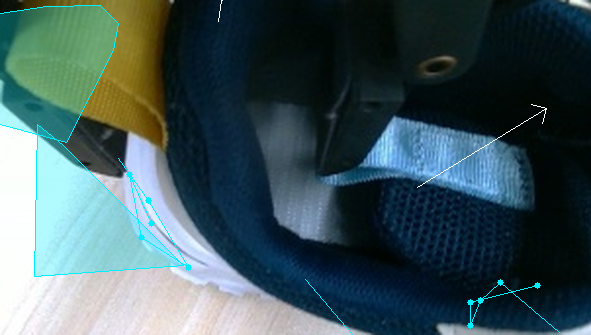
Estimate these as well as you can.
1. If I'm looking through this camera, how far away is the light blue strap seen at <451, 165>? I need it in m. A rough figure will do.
around 0.10 metres
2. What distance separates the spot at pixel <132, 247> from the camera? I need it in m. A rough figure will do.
around 0.16 metres
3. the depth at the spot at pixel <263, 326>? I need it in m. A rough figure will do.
around 0.15 metres
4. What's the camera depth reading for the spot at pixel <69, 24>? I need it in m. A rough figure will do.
around 0.06 metres
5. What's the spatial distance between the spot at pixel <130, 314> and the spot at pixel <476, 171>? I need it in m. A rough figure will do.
around 0.13 metres
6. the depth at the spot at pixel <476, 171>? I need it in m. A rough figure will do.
around 0.10 metres
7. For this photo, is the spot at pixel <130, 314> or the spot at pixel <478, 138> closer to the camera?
the spot at pixel <478, 138>
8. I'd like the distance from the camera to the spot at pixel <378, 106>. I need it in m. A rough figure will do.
around 0.07 metres
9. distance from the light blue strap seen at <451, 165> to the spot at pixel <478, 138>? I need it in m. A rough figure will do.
around 0.01 metres
